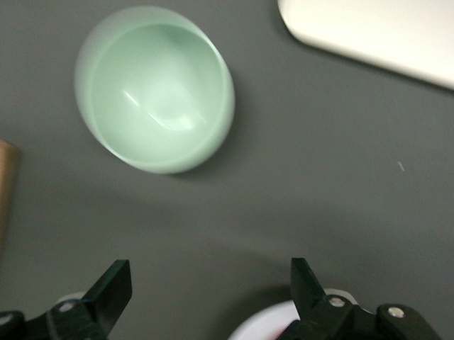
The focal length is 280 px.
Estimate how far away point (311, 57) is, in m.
0.283
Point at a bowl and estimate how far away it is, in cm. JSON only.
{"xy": [157, 88], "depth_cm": 29.1}
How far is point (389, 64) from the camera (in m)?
0.275
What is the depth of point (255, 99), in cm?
29.3
